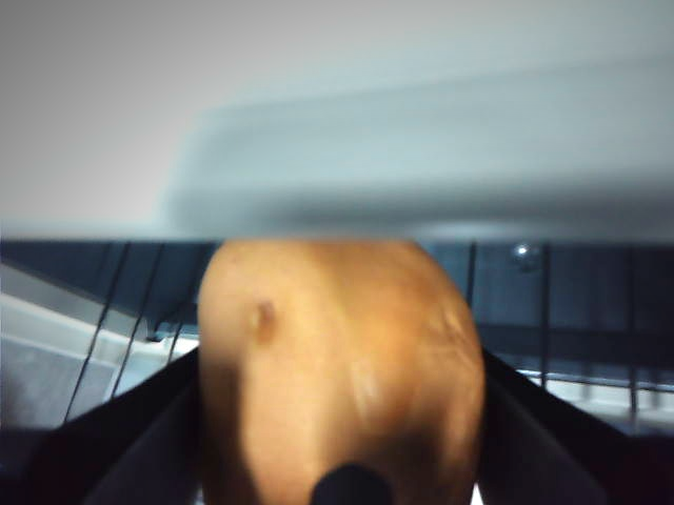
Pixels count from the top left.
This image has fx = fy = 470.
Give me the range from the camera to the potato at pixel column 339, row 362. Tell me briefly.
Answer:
I'd estimate 7.5 cm.
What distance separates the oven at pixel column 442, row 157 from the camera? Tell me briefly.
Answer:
About 6.3 cm from the camera.
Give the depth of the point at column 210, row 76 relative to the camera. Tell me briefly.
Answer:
About 6.4 cm.
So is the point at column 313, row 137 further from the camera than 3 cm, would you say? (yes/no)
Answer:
Yes.
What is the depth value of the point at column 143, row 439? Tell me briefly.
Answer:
Roughly 7.9 cm.
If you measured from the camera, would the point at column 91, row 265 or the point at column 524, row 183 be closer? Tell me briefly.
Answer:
The closer one is the point at column 524, row 183.
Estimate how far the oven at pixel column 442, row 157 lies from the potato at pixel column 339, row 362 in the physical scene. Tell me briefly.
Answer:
Somewhere around 3.5 cm.
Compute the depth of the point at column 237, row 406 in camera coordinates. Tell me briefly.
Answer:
Estimated at 8.2 cm.
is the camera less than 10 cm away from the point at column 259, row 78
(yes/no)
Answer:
Yes.
